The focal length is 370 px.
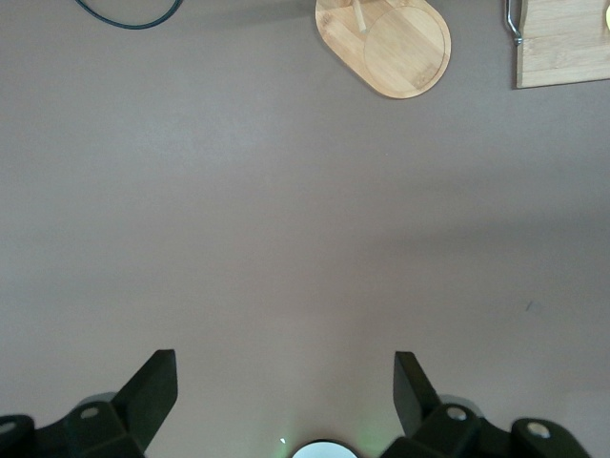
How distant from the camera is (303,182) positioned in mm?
609

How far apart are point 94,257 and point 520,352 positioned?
778 millimetres

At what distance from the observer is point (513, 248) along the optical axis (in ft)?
2.008

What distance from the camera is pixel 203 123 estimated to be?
0.597 m

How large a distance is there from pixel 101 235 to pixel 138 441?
0.610 meters

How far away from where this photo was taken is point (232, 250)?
640 mm

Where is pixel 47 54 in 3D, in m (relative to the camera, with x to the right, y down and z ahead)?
(-0.418, -0.286, 0.588)

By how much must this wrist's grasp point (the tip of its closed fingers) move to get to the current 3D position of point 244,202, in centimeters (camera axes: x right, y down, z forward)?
(-9.6, -11.3, 45.7)

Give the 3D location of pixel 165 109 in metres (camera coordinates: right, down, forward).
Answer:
(-0.231, -0.201, 0.596)

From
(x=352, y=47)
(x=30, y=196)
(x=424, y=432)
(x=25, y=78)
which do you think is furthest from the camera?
(x=30, y=196)

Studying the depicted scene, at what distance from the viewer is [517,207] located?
0.598 metres

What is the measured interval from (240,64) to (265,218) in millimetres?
247

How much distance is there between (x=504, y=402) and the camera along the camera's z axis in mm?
672

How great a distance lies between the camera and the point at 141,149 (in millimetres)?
612

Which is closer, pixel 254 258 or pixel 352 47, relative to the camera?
pixel 352 47

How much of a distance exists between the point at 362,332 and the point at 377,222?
20.0 cm

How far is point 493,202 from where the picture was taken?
599mm

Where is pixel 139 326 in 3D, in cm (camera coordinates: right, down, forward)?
(-31.2, 17.3, 68.1)

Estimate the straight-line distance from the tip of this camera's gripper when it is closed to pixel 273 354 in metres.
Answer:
0.541

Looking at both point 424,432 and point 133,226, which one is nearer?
point 424,432

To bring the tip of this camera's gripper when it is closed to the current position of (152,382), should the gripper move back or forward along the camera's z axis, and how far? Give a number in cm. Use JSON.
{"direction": "back", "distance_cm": 3.7}

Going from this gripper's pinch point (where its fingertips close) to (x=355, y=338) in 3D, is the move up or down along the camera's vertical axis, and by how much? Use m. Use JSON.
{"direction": "down", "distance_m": 0.126}

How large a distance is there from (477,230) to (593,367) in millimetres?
332

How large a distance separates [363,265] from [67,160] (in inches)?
21.07

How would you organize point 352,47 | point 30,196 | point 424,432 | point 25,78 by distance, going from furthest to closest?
1. point 30,196
2. point 25,78
3. point 352,47
4. point 424,432

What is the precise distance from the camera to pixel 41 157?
624mm
